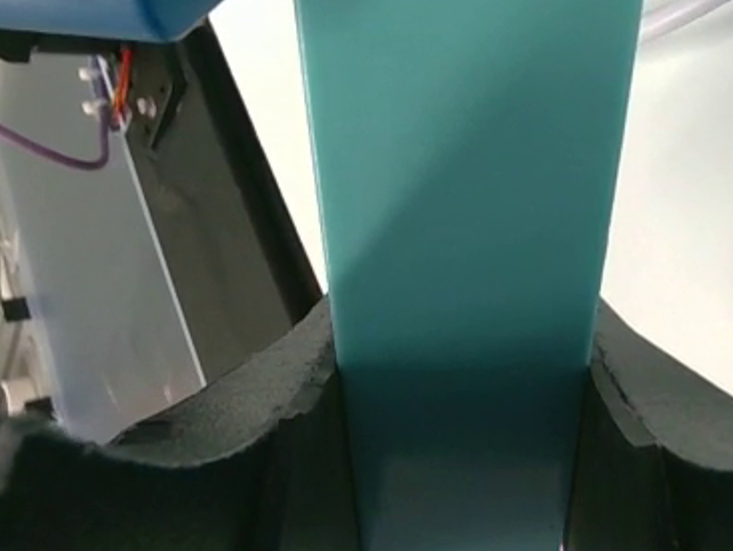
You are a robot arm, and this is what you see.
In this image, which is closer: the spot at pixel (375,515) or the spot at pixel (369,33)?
The spot at pixel (369,33) is nearer the lens.
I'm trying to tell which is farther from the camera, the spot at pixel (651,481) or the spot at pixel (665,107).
The spot at pixel (665,107) is farther.
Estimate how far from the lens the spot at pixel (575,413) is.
I'd estimate 4.1 in.
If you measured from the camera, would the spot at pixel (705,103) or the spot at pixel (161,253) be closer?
The spot at pixel (705,103) is closer to the camera.
